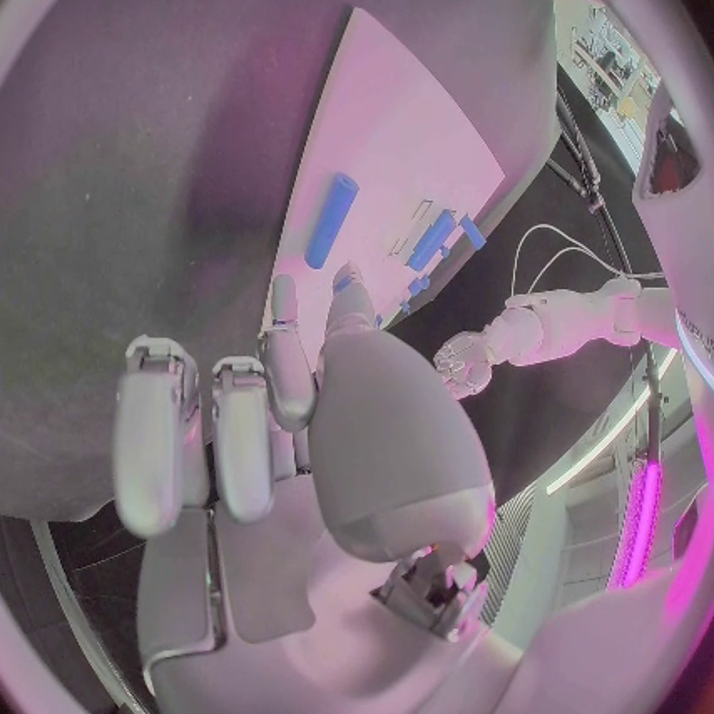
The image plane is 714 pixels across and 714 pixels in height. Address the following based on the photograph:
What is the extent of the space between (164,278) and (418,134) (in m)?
0.164

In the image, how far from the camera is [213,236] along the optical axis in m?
0.087

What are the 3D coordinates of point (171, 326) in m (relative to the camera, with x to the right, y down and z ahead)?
(-0.109, -0.013, 0.106)

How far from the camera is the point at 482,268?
73.1 centimetres

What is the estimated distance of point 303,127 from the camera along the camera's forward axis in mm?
77

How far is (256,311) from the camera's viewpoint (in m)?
0.161

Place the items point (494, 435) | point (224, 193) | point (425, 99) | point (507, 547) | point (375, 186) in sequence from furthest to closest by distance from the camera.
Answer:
point (507, 547) > point (494, 435) > point (375, 186) > point (425, 99) > point (224, 193)

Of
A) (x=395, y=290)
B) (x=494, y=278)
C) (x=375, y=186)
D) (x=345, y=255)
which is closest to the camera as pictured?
(x=375, y=186)

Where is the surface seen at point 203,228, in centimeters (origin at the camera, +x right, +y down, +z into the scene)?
(-6.8, -4.6, 8.0)

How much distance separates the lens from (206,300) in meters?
0.114

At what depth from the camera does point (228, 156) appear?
0.064m

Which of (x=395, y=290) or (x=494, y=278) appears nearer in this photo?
(x=395, y=290)

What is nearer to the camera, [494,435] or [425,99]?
[425,99]

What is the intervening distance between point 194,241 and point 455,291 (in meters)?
0.884

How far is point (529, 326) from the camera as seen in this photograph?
0.358 m

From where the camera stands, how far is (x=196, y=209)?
71mm

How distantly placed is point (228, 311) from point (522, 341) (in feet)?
1.519

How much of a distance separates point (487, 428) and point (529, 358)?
77.4 cm

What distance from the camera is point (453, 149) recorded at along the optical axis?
0.154 m

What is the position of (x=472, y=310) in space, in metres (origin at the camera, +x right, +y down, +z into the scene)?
(0.443, -0.136, 0.805)

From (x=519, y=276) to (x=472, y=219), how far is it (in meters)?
0.475

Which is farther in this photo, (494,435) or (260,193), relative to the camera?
(494,435)

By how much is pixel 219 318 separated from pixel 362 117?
0.429ft
